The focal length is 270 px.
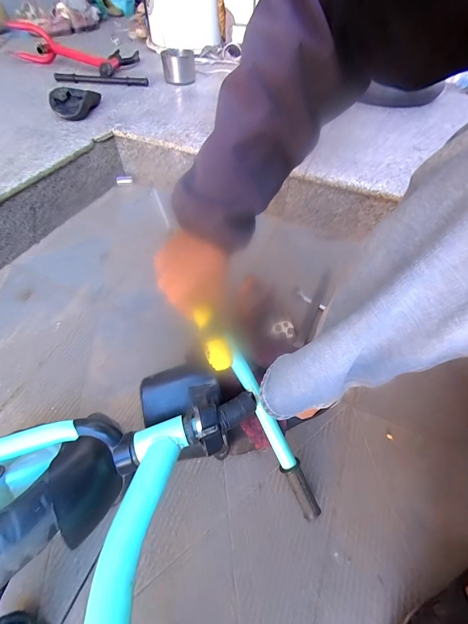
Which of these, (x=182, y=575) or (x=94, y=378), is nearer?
(x=182, y=575)

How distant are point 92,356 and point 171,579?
1.274 ft

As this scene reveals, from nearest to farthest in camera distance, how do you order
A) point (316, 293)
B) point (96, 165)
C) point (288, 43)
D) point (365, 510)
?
point (288, 43) < point (365, 510) < point (316, 293) < point (96, 165)

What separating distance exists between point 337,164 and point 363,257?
0.26 metres

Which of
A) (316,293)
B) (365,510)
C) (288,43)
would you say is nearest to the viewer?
(288,43)

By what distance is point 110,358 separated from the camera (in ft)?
1.85

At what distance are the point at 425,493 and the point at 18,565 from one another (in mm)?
535

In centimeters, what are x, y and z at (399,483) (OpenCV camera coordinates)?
(26.9, 27.8, 44.3)

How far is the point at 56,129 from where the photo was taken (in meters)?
0.76

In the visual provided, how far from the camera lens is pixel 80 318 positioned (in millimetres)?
604

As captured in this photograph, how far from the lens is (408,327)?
202 millimetres

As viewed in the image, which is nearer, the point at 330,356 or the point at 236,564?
the point at 330,356

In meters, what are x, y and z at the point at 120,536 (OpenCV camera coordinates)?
(-0.109, 0.215, 0.261)

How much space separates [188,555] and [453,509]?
40.4 centimetres

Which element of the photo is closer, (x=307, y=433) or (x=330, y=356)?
(x=330, y=356)

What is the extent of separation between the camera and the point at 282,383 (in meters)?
0.29

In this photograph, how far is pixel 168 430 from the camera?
33.8 cm

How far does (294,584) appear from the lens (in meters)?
0.37

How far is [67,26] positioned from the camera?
114.8 cm

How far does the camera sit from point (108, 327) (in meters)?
0.61

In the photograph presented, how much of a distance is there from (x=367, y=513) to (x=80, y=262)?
2.659ft

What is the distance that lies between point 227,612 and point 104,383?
39.0 cm

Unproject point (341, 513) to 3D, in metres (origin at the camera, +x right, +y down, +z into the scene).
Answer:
(0.166, 0.311, 0.420)
